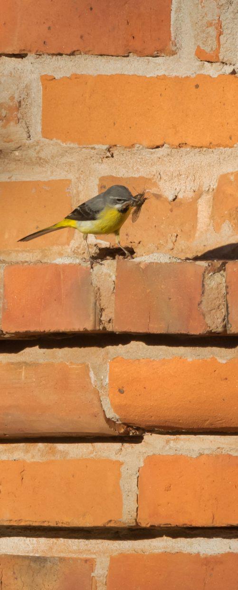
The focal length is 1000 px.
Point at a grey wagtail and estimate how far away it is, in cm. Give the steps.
Location: (99, 215)
Edges: (19, 241), (144, 198)
Span in the image = √((144 - 19)² + (241 - 198)²) = 132 px
Actual span ≈ 17.9 cm
Depth = focal length × actual span / span in the image = 1000 × 17.9 / 132 = 135.6 cm
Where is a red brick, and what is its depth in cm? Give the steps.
Location: (156, 219)
Edges: (99, 179), (190, 244)
Span in the image = √((190 - 99)² + (244 - 179)²) = 112 px
Actual span ≈ 14.7 cm
Depth = focal length × actual span / span in the image = 1000 × 14.7 / 112 = 131.2 cm
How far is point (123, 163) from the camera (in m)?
1.32
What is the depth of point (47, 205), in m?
1.33
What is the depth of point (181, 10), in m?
1.29
